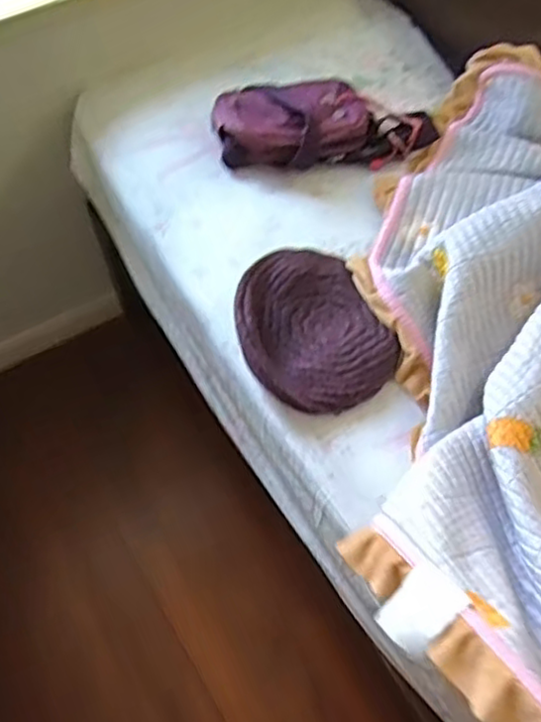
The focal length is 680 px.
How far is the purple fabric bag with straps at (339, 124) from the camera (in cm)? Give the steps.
Edges: (212, 127), (434, 122)
True span ≈ 33.3 cm
Apparent span = √((434 - 212)² + (127 - 122)²) = 222 px
Depth = focal length × true span / apparent span = 680 × 33.3 / 222 = 102.0 cm
